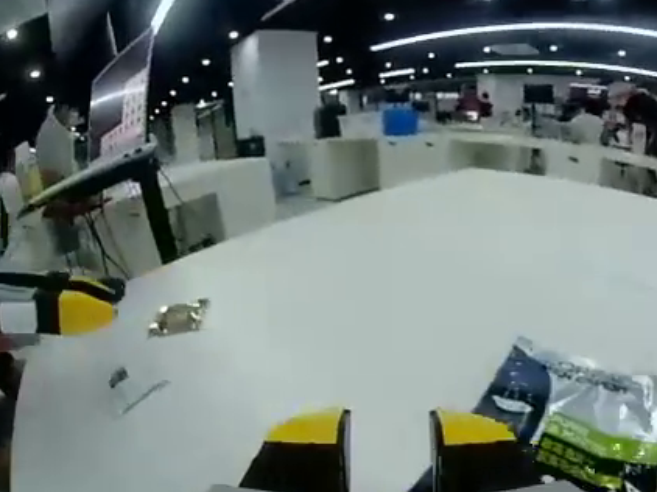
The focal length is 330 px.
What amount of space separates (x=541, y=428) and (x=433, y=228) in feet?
1.192

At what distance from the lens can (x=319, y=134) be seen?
3.751m

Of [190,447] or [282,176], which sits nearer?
[190,447]

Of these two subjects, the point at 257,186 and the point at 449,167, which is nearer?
the point at 257,186

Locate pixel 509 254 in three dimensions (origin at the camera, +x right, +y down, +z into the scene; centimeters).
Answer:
(21.7, 0.8, 35.5)

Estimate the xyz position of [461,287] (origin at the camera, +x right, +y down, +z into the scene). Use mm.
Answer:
(130, 40, 303)

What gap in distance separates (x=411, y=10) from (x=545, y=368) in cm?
495.6

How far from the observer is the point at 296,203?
400.3 centimetres

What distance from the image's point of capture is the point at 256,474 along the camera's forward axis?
65 mm

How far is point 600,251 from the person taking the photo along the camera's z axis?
0.323 m

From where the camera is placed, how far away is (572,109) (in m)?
3.616

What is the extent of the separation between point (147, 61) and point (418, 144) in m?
2.494

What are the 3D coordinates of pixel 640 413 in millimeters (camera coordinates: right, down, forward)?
(187, 103, 112)

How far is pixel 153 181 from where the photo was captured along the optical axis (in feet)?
2.412

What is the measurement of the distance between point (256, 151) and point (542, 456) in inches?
190.91

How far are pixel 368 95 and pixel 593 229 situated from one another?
18.650 ft

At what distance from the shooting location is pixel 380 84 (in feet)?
17.559

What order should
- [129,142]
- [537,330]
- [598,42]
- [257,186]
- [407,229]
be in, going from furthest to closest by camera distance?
[598,42]
[257,186]
[129,142]
[407,229]
[537,330]

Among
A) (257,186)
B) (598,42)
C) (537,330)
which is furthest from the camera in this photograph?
(598,42)

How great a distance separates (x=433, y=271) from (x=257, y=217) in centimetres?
191.3

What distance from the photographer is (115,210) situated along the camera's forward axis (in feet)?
4.896

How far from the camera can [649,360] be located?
5.73 inches

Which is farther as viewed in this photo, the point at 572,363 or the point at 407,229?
the point at 407,229
